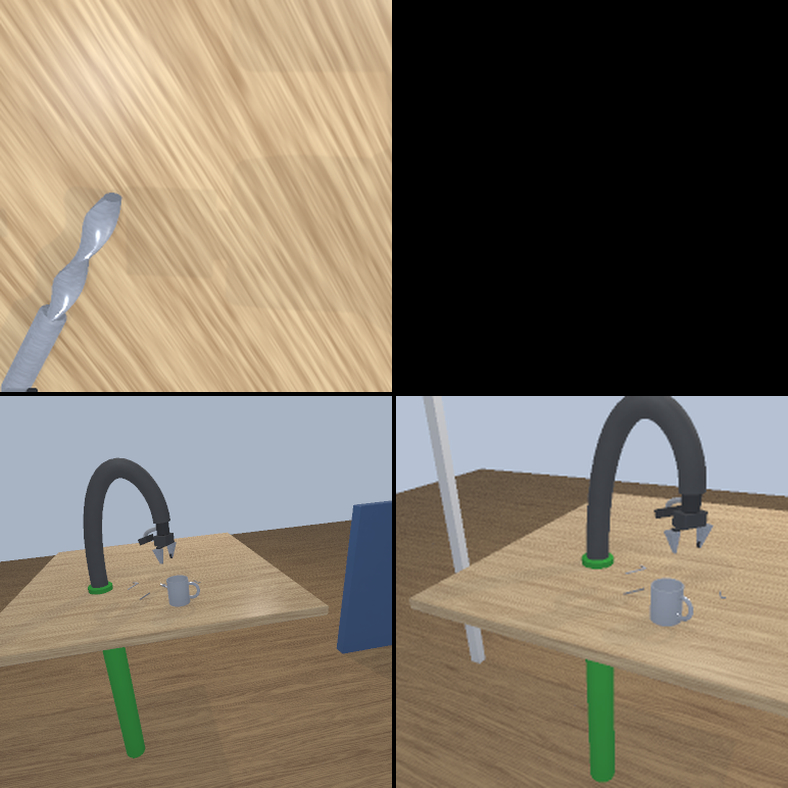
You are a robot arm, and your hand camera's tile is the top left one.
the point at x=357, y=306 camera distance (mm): 175
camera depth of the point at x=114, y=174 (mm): 158
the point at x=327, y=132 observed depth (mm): 154
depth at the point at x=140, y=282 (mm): 172
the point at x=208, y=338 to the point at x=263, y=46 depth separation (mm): 34
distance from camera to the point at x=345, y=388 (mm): 187
